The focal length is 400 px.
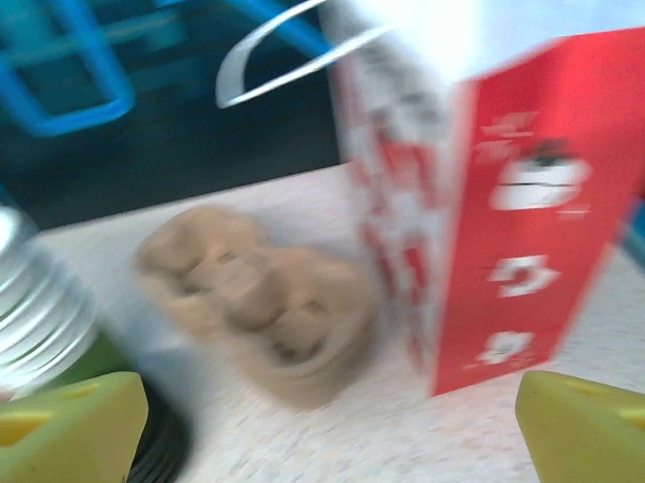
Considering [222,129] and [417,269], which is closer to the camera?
[417,269]

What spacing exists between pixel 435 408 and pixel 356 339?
10.2 cm

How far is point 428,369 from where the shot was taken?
302mm

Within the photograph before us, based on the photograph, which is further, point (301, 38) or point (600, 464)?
point (301, 38)

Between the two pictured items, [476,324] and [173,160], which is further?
[173,160]

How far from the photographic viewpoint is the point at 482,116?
0.481 ft

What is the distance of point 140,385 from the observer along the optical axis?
0.306ft

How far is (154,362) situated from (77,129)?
31.9 centimetres

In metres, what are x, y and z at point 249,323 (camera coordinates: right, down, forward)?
(-0.059, 0.062, 0.314)

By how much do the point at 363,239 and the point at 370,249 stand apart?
3.2 cm

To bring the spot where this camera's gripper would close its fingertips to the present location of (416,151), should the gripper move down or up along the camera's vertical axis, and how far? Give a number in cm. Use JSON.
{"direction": "up", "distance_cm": 8.1}

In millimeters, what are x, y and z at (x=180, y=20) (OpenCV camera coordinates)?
(-157, -248, 429)

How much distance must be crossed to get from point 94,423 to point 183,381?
32.8cm

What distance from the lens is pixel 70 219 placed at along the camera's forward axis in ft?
1.924

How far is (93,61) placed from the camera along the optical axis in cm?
44.6

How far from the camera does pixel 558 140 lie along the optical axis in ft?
0.537

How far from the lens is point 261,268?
0.327 metres

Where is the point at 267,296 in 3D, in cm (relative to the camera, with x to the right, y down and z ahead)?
(-4.6, 4.2, 32.4)

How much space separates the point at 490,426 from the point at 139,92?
0.510 m

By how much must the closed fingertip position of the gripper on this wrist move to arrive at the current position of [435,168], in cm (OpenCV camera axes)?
(4.9, -6.9, 8.3)

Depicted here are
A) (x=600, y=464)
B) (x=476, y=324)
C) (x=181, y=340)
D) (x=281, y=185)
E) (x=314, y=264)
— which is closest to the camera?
(x=600, y=464)

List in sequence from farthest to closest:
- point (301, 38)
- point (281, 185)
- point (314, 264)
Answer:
point (281, 185)
point (301, 38)
point (314, 264)

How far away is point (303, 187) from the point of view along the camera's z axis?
1.822ft

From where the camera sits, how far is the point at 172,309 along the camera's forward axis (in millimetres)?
324

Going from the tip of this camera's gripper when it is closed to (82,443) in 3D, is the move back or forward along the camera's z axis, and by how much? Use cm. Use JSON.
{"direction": "back", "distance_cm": 2.1}

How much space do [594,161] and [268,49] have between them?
39.0cm

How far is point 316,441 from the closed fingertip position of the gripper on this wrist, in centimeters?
25.6
